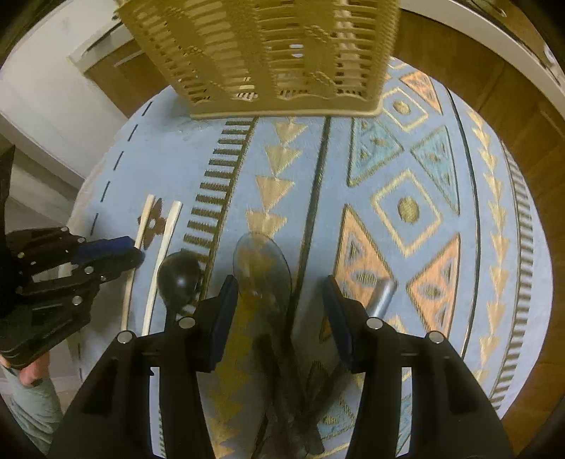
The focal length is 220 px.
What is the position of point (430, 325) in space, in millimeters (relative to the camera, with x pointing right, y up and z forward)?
(97, -63, 107)

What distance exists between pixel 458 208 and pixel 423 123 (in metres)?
0.081

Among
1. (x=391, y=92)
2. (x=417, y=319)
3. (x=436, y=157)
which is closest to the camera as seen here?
(x=417, y=319)

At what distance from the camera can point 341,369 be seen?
11.1 cm

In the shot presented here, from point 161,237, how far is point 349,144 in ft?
0.539

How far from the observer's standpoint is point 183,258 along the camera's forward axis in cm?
14.4

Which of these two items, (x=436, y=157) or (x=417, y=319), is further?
(x=436, y=157)

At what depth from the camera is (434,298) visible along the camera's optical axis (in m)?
0.111

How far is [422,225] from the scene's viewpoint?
0.125 m

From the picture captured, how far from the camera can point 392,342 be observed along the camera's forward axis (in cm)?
6.4

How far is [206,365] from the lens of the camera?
2.55 inches

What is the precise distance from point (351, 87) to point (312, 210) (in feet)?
0.322

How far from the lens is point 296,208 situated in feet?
0.470

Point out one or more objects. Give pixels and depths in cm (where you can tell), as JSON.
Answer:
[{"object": "basket", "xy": [268, 53], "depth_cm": 10.8}, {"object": "grey metal handle", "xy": [381, 292], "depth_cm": 12.0}, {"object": "clear plastic spoon", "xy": [261, 268]}]

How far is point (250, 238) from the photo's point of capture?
0.143 m

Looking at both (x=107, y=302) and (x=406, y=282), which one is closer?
(x=406, y=282)

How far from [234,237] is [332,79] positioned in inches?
5.21

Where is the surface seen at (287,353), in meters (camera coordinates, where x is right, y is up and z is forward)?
(0.004, -0.077, 0.120)
